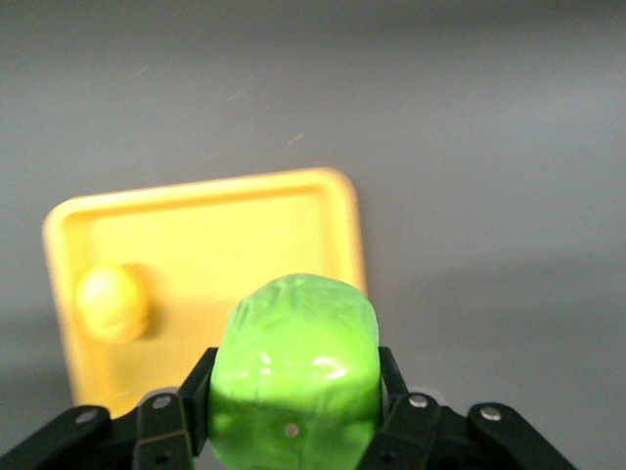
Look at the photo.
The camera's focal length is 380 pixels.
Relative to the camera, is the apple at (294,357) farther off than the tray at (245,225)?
no

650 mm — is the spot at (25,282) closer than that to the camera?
yes

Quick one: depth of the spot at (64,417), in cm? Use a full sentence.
The depth of the spot at (64,417) is 10.5 cm.

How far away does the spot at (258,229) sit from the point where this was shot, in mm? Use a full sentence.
The spot at (258,229) has a depth from the camera of 428 mm.

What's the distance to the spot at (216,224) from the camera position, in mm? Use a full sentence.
The spot at (216,224) is at a depth of 429 mm.

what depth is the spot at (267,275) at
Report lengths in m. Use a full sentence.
The distance from the camera to the spot at (267,275) is 0.433 m.

